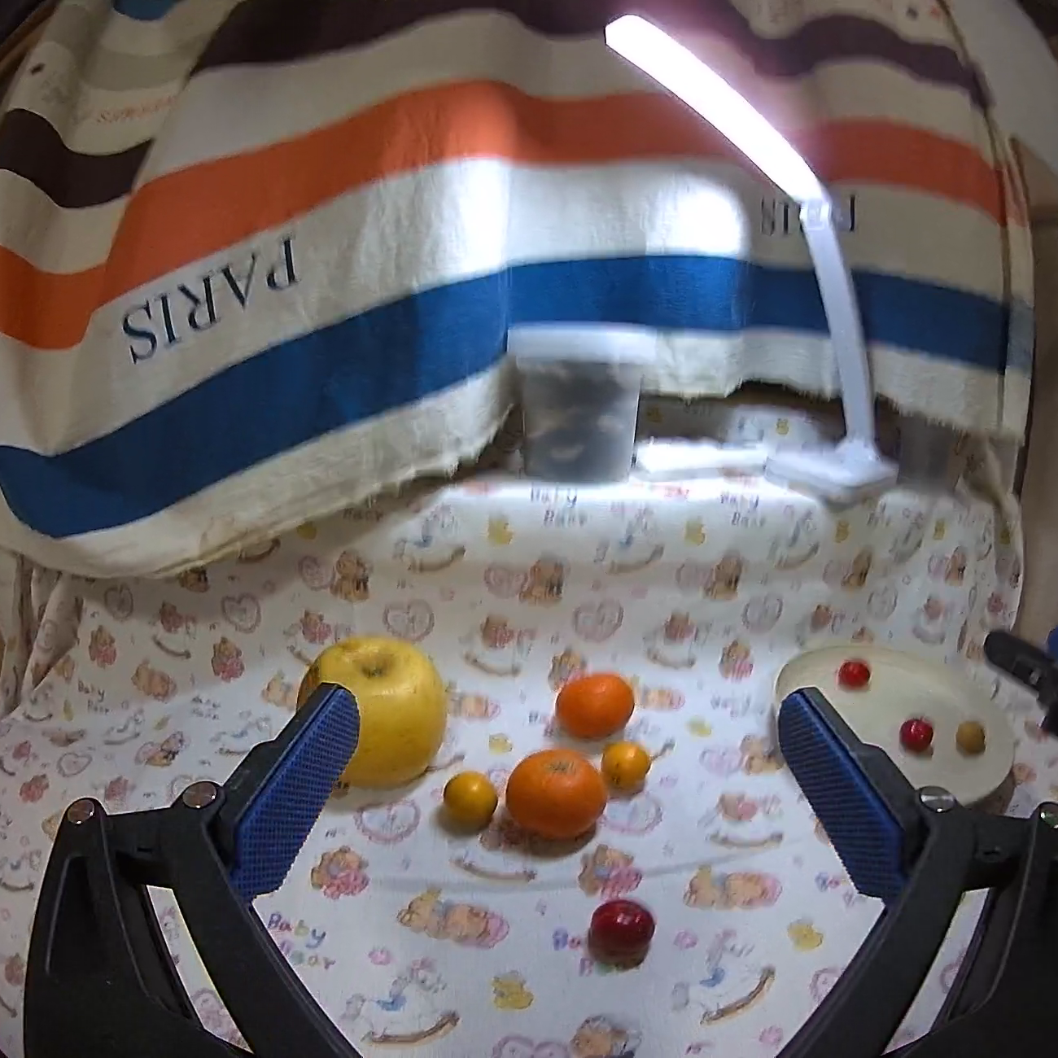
which farther the big yellow apple at (397, 688) vs the bear-print cloth: the big yellow apple
depth to the small orange fruit at (596, 706): 290mm
true width of the small orange fruit at (596, 706): 48mm
the small red apple at (623, 927) camera depth: 159mm
